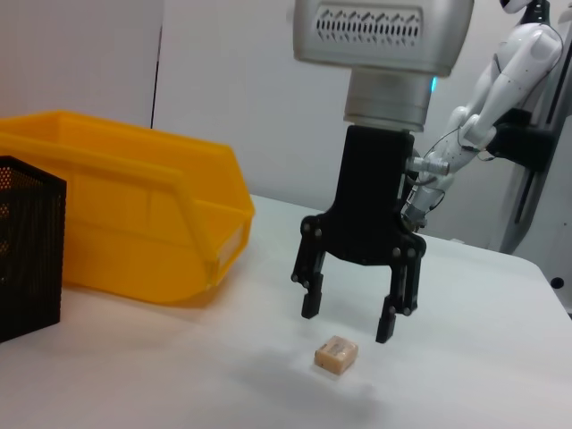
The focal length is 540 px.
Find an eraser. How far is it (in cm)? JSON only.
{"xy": [337, 353], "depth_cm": 40.5}
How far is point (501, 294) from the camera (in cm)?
61.7
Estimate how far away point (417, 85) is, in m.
0.31
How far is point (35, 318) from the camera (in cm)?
38.7
